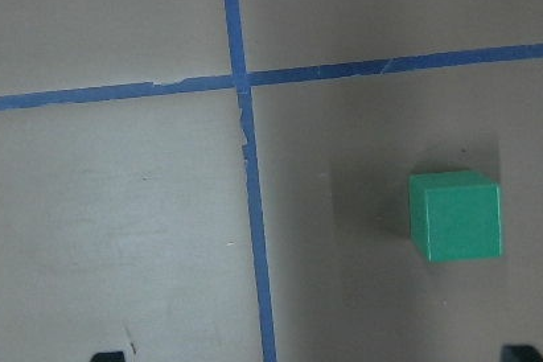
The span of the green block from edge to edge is 0.058 m.
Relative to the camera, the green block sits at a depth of 0.396 m.
